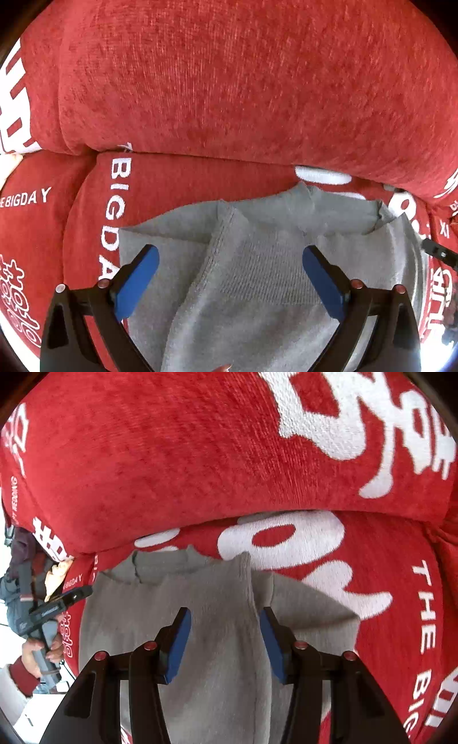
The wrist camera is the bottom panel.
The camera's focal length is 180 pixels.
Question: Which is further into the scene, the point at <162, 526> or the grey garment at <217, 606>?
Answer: the point at <162, 526>

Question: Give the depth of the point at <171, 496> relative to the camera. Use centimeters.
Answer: 14.8 cm

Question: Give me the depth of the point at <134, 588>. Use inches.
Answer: 9.7 in

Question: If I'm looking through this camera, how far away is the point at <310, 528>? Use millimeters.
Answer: 165 mm

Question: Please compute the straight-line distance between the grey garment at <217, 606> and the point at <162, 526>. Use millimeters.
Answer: 130 mm

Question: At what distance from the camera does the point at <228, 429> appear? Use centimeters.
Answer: 8.0 cm

